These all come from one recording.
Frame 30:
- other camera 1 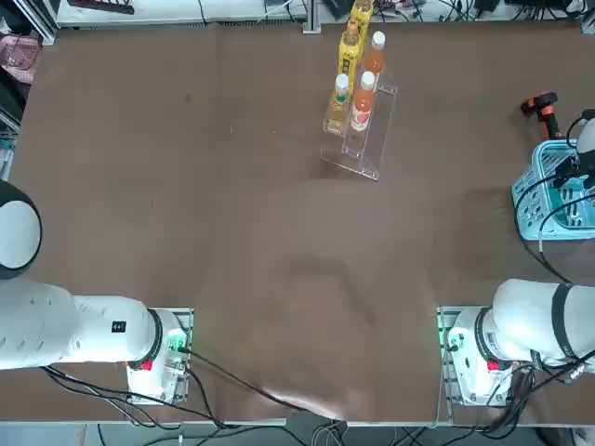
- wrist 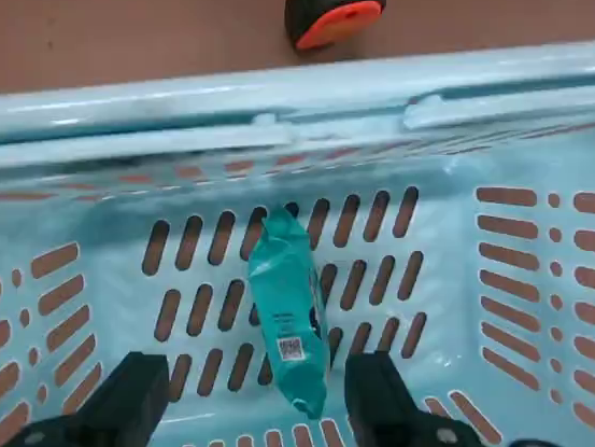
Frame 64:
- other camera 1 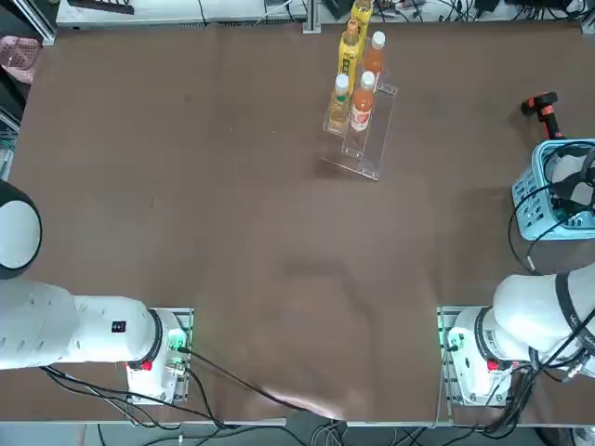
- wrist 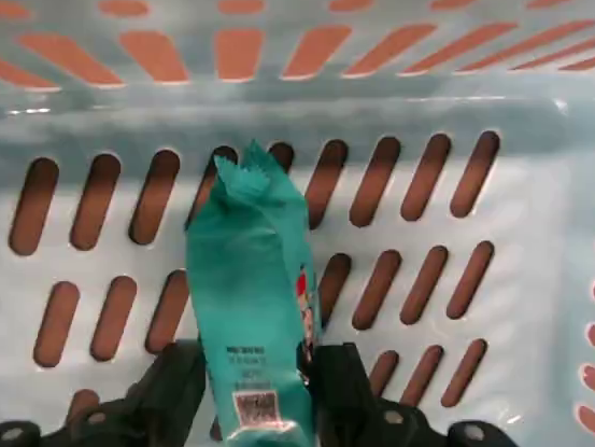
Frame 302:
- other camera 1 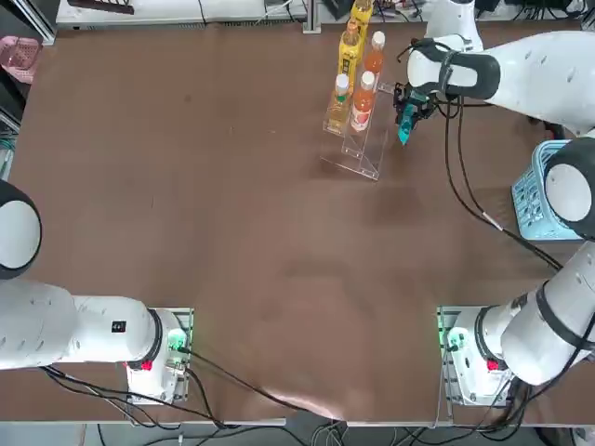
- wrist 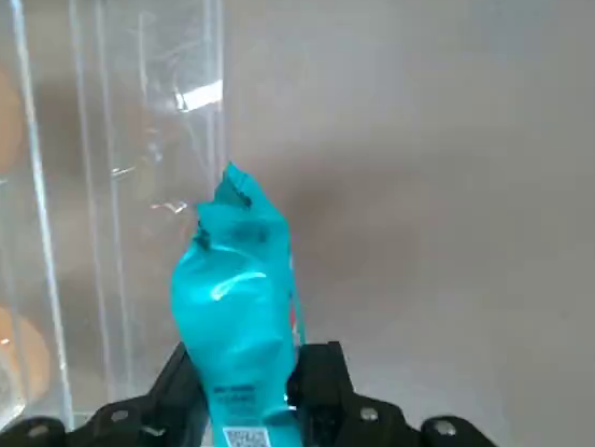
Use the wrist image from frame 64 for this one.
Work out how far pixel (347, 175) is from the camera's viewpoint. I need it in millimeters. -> Approximately 168 mm.
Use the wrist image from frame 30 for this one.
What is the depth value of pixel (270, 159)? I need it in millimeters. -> 149 mm, roughly.
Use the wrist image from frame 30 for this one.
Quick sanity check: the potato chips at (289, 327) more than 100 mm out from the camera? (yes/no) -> Yes.
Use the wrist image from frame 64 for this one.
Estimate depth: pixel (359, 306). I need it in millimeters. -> 182 mm, roughly.
